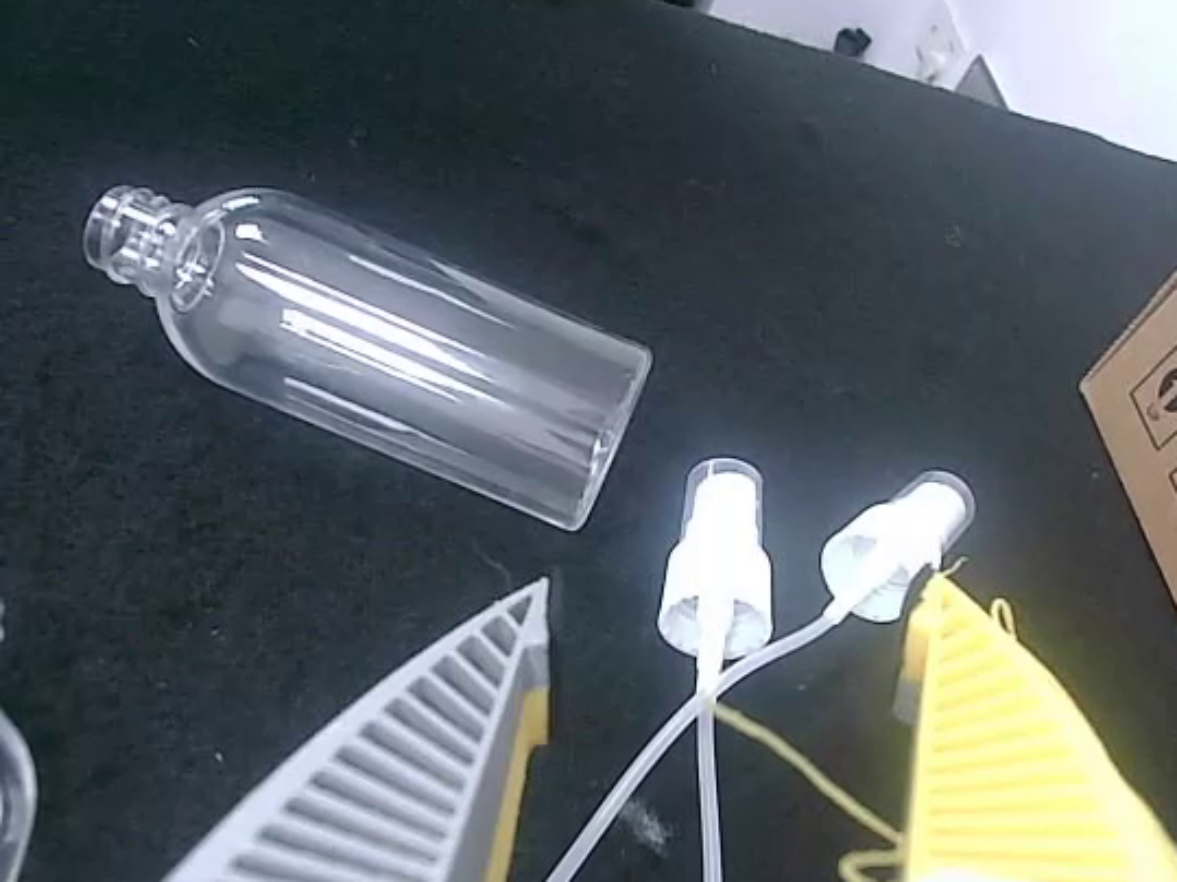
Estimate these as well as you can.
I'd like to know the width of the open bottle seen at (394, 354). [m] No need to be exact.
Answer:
About 0.04 m
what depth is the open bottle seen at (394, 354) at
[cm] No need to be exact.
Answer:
About 21 cm
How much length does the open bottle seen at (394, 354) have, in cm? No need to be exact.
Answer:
About 12 cm
